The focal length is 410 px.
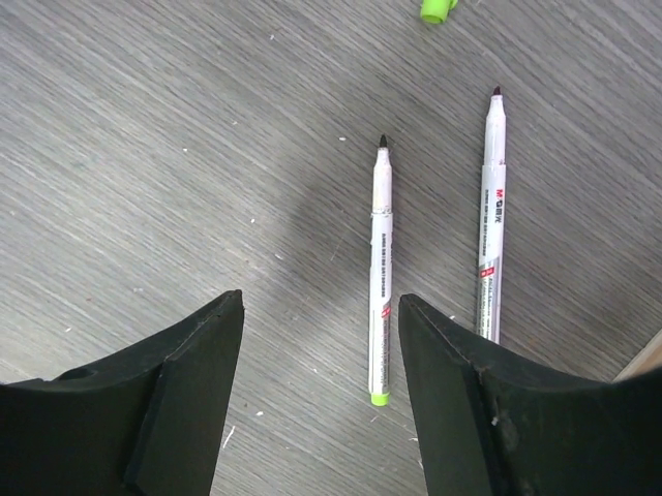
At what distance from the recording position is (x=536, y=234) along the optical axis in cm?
19.3

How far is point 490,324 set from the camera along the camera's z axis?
19.7cm

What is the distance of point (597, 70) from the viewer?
0.571ft

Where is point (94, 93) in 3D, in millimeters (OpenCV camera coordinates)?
(-107, -74, 187)

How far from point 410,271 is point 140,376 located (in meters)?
0.149

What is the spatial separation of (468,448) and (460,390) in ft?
0.036

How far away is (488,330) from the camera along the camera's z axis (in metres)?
0.197

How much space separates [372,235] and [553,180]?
0.087 meters

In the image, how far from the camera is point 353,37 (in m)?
0.176

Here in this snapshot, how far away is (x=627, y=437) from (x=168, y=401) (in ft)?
0.248

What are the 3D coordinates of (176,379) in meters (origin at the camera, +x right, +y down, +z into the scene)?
(-0.032, 0.027, 0.086)

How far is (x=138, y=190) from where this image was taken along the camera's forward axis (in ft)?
0.647

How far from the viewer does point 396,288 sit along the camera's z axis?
0.203 meters

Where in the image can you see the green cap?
[438, 10]

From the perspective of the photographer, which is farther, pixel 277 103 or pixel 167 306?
pixel 167 306

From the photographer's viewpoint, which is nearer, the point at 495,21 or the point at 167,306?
the point at 495,21

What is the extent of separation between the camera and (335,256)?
200 millimetres

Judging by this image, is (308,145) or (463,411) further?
(308,145)
